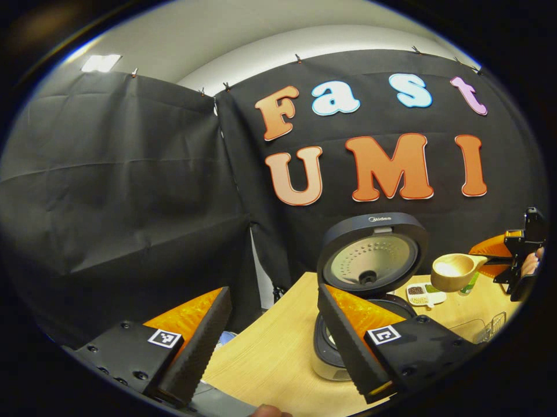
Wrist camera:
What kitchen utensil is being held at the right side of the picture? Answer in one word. Ladle
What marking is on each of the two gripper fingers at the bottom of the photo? Each has a small black-and-white square marker on it.
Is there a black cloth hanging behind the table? Yes, a black cloth hangs behind the table.
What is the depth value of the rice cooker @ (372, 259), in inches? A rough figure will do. Depth: 13 inches.
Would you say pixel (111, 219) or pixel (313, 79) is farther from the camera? Looks like pixel (313, 79).
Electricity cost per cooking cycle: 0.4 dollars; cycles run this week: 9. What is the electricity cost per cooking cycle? 0.4 dollars
